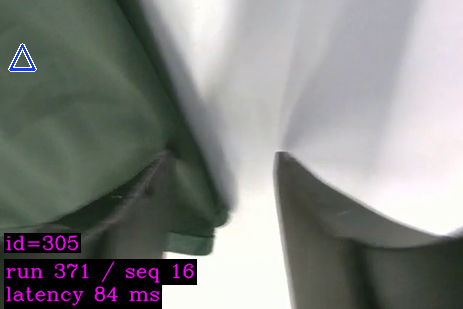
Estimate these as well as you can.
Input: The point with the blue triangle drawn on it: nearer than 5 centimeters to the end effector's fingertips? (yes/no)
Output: No
